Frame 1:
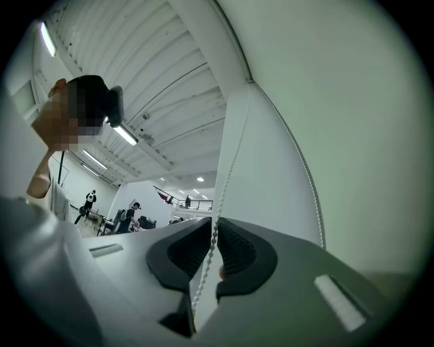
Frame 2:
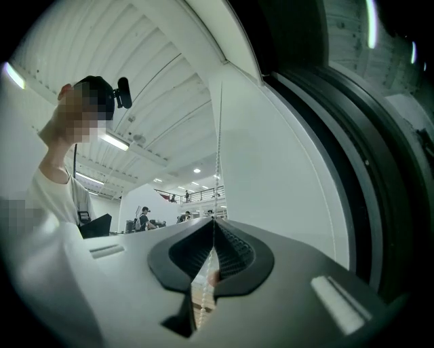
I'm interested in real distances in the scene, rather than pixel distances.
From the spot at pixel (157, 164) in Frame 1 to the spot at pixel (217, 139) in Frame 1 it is 1.86 m.
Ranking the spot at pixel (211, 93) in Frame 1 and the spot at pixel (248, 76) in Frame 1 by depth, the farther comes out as the spot at pixel (211, 93) in Frame 1.
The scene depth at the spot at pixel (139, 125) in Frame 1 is 1.50 m.
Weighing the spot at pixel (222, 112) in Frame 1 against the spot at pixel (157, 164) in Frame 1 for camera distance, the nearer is the spot at pixel (222, 112) in Frame 1.
